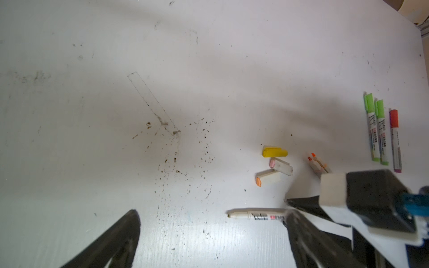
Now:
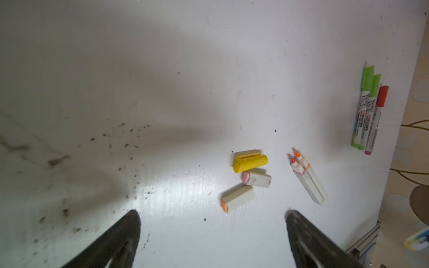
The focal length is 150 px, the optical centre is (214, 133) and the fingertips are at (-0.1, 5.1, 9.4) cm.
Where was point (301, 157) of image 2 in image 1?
[317, 157]
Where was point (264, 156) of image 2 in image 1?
[285, 150]
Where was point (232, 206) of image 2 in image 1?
[264, 181]
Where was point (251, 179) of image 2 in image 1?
[276, 165]
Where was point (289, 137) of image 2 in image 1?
[304, 141]
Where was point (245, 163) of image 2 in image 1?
[271, 152]
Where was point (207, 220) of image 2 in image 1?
[246, 191]
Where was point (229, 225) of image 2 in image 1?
[262, 196]
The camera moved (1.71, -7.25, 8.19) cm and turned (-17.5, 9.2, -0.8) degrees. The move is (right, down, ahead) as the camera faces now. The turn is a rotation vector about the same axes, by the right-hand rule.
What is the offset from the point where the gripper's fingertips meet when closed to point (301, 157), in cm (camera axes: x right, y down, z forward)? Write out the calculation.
Match in image 1: (317, 157)
Lens distortion: small
Without the rotation = (317, 157) rotated by (17.5, -9.2, 0.8) degrees = (285, 112)
Parallax in y = 112 - 157 = -45 px
Pixels from centre = 112 - 133 = -21 px
Depth = (focal length * move down - pixels from centre * move ahead) / parallax = (150 * (-7.25) - (-21) * 8.19) / (-45) = (-1087.5 - (-171.99)) / (-45) = -915.51 / (-45) = 20.3 cm
Right of the camera ~ 11.9 cm
Down from the camera ~ 3.1 cm
Offset = (right, down, depth) - fingertips = (11.9, 3.1, 20.3) - (-0.1, 5.1, 9.4) = (12.0, -2.0, 10.9) cm
Would the fingertips close on that exact spot? no
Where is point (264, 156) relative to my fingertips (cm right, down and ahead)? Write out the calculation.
Match in image 1: (285, 150)
Lens distortion: small
Without the rotation = (285, 150) rotated by (17.5, -9.2, 0.8) degrees = (258, 105)
Parallax in y = 105 - 156 = -51 px
Pixels from centre = 105 - 133 = -28 px
Depth = (focal length * move down - pixels from centre * move ahead) / parallax = (150 * (-7.25) - (-28) * 8.19) / (-51) = (-1087.5 - (-229.32)) / (-51) = -858.18 / (-51) = 16.8 cm
Right of the camera ~ 5.8 cm
Down from the camera ~ 2.4 cm
Offset = (right, down, depth) - fingertips = (5.8, 2.4, 16.8) - (-0.1, 5.1, 9.4) = (5.9, -2.7, 7.4) cm
Would the fingertips close on that exact spot? no
